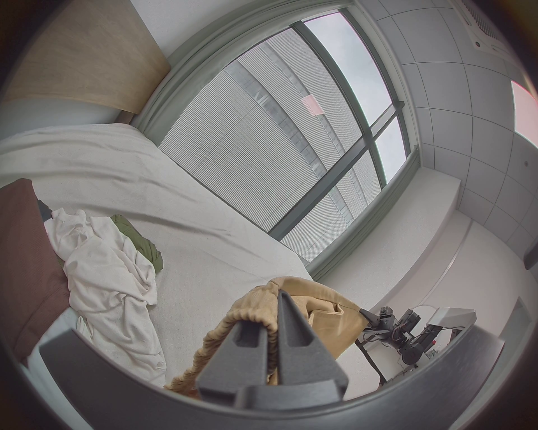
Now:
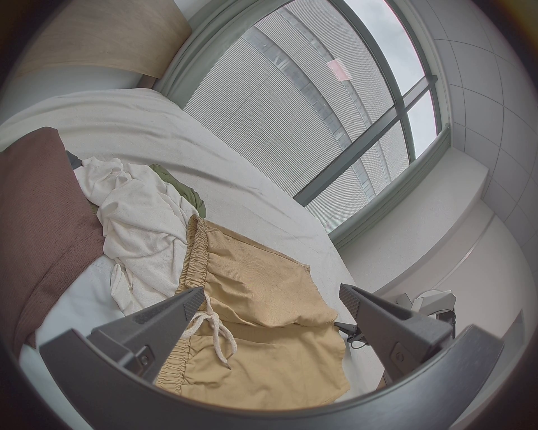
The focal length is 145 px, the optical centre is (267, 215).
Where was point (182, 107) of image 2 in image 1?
[158, 143]
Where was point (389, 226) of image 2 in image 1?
[367, 251]
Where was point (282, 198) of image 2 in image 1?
[254, 235]
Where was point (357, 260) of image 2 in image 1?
[338, 287]
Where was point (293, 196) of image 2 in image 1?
[269, 230]
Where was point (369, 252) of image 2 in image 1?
[349, 280]
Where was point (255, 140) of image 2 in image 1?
[227, 178]
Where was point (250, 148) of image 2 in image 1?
[222, 186]
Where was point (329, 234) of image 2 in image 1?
[307, 266]
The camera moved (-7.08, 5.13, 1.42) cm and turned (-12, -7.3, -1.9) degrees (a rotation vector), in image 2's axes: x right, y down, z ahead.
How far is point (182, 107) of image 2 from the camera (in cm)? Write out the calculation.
Match in image 1: (158, 143)
Lens distortion: too large to triangulate
Estimated depth ≈ 75.0 cm
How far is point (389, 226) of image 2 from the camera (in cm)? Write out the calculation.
Match in image 1: (367, 251)
Lens distortion: too large to triangulate
Estimated depth ≈ 155.2 cm
